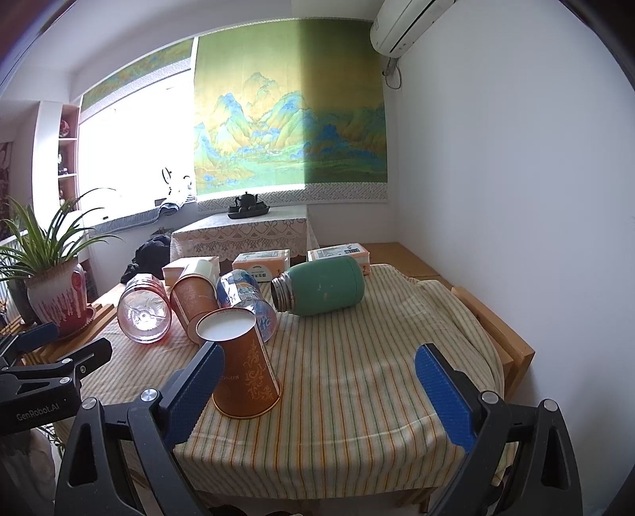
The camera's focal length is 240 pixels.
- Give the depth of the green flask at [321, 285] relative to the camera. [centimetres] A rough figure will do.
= 32
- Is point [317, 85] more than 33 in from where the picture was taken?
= yep
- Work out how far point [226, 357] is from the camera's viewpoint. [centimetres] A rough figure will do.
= 17
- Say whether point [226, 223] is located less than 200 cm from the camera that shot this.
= yep
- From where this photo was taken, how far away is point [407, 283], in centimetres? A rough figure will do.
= 43
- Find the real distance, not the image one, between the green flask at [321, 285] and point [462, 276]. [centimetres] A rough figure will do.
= 100
